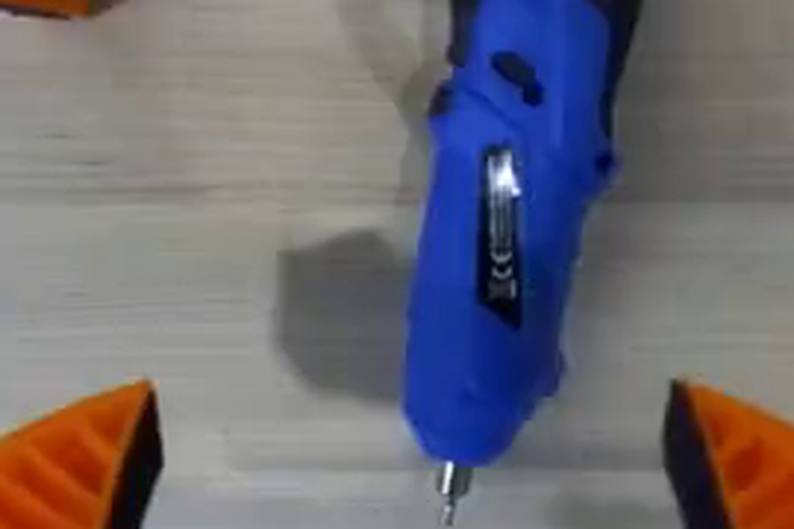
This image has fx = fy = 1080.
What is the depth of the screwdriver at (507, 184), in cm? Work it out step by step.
Real size ≈ 4.6 cm
Opposite edges: (430, 175), (594, 194)
Apparent size = √((594 − 430)² + (194 − 175)²) = 165 px
Depth = focal length × real size ÷ apparent size = 1080 × 4.6 ÷ 165 = 30.1 cm
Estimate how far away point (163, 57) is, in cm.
33.3
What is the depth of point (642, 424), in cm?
35.5
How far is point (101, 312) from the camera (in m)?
0.355
